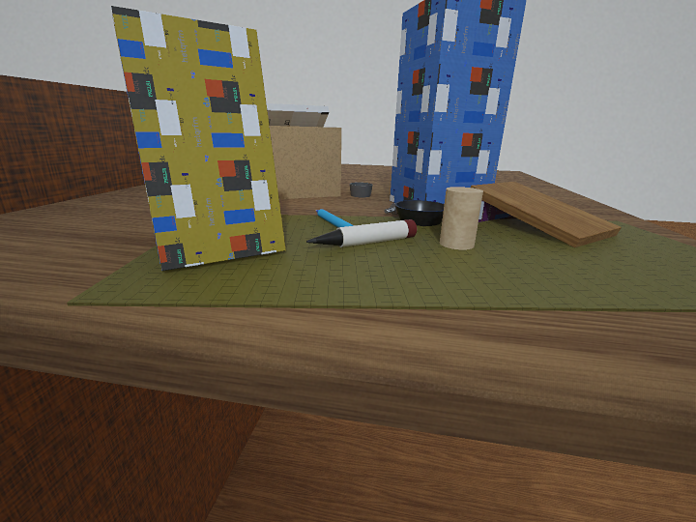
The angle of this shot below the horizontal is 21°.
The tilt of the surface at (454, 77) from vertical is 0°.
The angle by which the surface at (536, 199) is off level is 13°.
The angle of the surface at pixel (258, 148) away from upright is 14°.
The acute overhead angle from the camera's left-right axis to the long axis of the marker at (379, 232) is 27°.
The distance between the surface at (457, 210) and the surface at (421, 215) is 7.5 centimetres.
